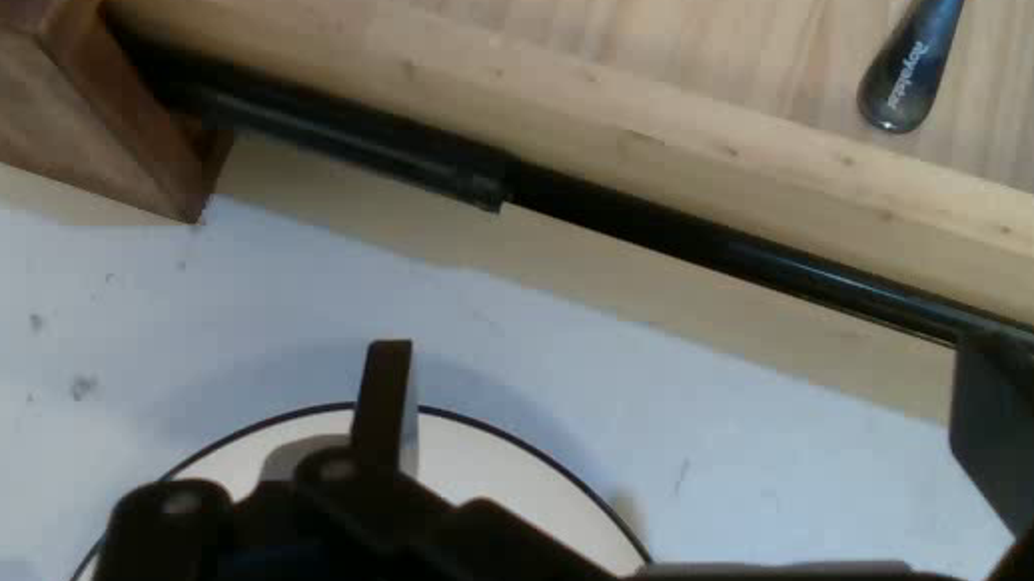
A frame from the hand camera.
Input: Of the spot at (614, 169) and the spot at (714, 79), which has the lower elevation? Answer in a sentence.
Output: Of the spot at (614, 169) and the spot at (714, 79), the spot at (714, 79) is lower.
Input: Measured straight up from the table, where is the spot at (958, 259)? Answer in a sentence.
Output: The spot at (958, 259) is 0.096m above the table.
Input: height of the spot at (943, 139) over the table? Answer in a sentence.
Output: The spot at (943, 139) is 0.017m above the table.
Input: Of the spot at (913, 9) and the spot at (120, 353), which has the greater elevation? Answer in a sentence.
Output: Of the spot at (913, 9) and the spot at (120, 353), the spot at (913, 9) is higher.
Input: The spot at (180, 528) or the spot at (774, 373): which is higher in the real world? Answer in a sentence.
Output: The one that's higher is the spot at (180, 528).
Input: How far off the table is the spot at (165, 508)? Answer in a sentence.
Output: Relative to the table, the height of the spot at (165, 508) is 0.251m.
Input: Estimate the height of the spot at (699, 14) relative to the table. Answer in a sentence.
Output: Relative to the table, the height of the spot at (699, 14) is 0.021m.
